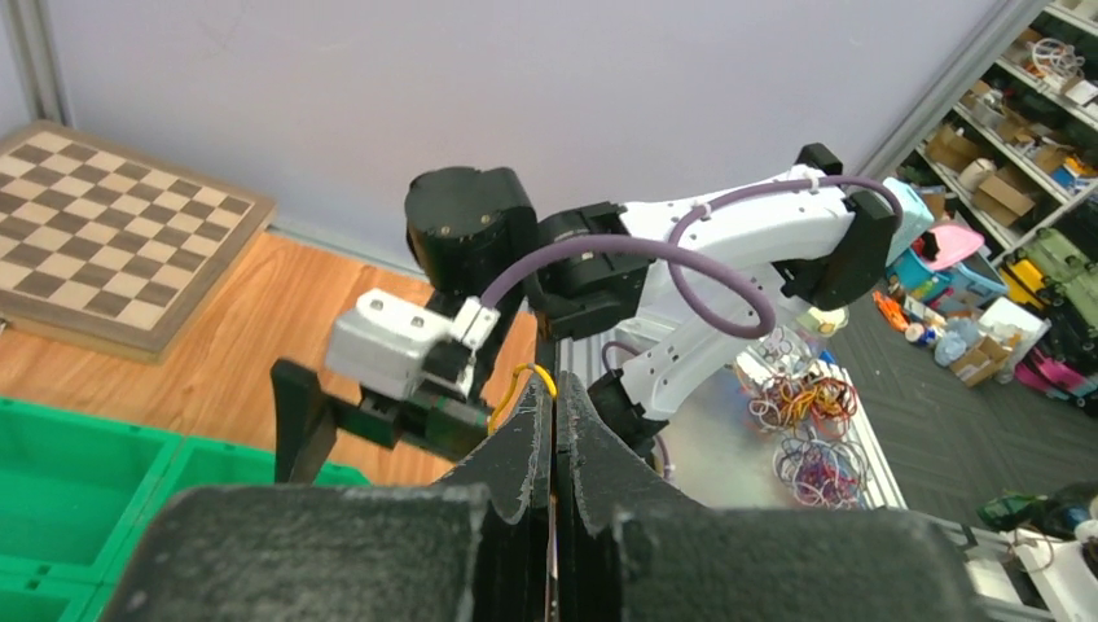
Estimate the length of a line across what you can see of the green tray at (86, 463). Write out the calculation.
True span ≈ 12.2 cm
Opposite edges: (59, 576), (91, 416)
Span in pixels = √((91 - 59)² + (576 - 416)²) = 163 px
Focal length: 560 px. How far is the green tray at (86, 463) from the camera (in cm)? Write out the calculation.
Distance = focal length × true span / span in pixels = 560 × 12.2 / 163 = 41.9 cm
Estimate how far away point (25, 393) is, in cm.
50.9
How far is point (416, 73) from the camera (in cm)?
68.5
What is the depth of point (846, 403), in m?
0.936
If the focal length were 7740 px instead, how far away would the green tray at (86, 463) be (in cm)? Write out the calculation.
Distance = focal length × true span / span in pixels = 7740 × 12.2 / 163 = 579.3 cm
